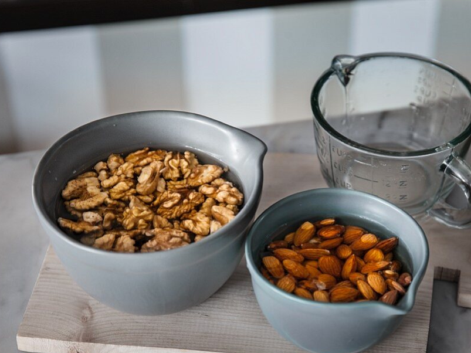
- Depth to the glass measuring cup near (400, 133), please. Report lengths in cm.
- 107.1 centimeters.
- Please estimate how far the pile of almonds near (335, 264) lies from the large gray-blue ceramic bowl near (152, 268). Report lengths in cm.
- 13.7 centimeters.
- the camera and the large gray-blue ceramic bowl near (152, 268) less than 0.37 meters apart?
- No.
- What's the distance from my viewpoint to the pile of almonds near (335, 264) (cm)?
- 86.6 centimeters.
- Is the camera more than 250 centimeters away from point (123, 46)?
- No.
